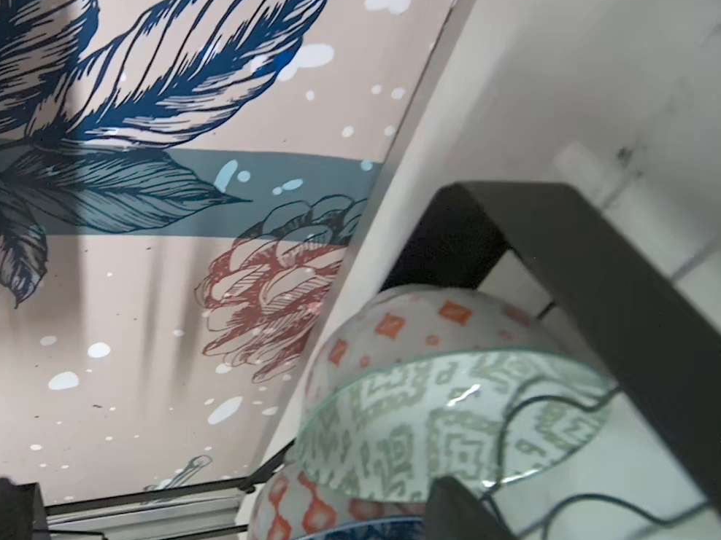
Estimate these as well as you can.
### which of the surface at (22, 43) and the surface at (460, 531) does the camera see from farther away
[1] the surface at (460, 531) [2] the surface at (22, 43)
2

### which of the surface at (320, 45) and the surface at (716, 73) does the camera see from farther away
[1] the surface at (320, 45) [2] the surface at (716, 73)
1

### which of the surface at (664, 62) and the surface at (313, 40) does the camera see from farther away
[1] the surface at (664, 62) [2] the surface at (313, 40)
2

